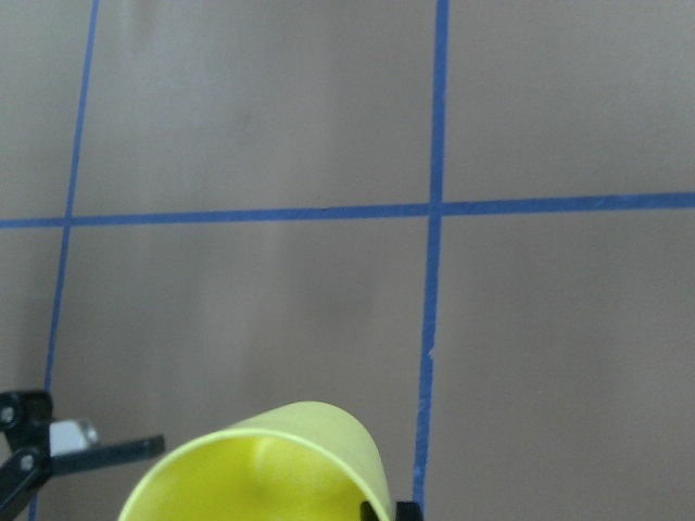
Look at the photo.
The picture puts point column 370, row 447 at a depth of 0.188 meters.
The picture puts point column 622, row 503 at a depth of 0.304 meters.
The picture puts point column 419, row 437 at a depth of 0.358 meters.
